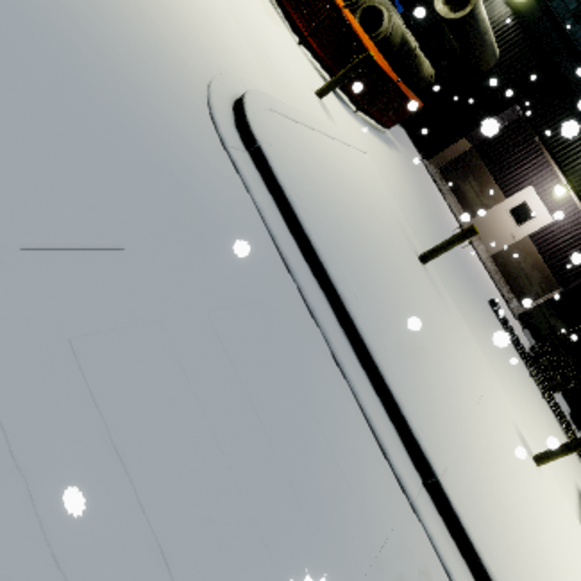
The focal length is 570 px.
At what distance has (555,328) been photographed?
1820cm

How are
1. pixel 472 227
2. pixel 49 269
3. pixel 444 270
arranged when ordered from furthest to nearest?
pixel 444 270, pixel 472 227, pixel 49 269

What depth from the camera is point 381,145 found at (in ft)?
47.1

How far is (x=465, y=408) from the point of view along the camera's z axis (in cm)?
825

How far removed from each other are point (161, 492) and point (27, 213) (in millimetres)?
1872

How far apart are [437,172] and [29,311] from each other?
19028mm

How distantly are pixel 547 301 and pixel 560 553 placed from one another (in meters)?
11.2

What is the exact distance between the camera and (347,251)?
7427 mm

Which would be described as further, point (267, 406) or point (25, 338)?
point (267, 406)

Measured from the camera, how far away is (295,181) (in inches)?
281

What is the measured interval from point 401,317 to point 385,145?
8.13 meters

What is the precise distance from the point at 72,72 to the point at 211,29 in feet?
13.6

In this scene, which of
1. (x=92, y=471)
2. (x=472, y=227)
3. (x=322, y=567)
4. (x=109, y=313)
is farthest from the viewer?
(x=472, y=227)

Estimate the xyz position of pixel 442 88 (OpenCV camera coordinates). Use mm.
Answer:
(5241, -6979, 19068)

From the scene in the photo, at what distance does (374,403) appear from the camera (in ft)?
20.5

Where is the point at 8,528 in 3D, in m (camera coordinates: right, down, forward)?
(-1.23, 1.03, 2.62)

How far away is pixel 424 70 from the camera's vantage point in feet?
58.1

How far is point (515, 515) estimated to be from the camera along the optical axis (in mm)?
7657

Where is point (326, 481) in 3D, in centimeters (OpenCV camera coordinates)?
(31, 157, 486)

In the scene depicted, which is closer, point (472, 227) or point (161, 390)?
point (161, 390)

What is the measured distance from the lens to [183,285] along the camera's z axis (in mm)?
4547

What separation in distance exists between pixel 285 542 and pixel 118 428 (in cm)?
151

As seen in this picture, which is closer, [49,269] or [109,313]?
[49,269]
